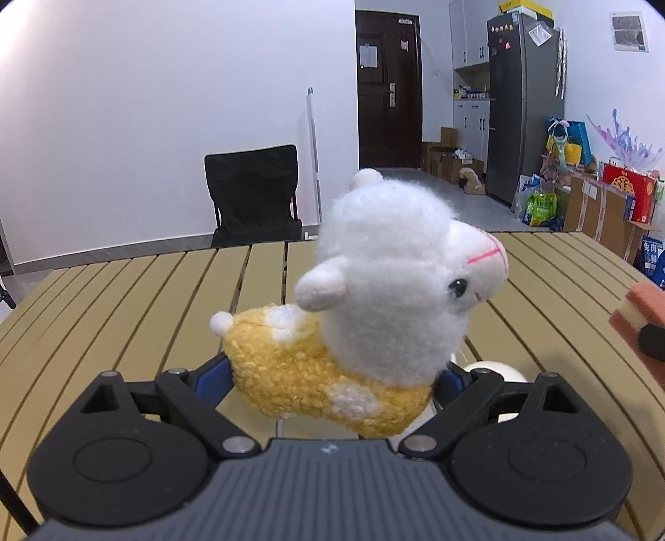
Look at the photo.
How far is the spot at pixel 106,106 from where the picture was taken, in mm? Roughly 1206 millimetres.
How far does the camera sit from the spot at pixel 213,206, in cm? 158 centimetres or so.
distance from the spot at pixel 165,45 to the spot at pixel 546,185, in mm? Around 2745 millimetres, point to point.
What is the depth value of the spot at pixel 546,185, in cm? 193 centimetres, roughly.
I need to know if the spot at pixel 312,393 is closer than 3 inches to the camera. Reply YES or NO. NO.
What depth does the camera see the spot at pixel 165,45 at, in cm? 111 centimetres, roughly.
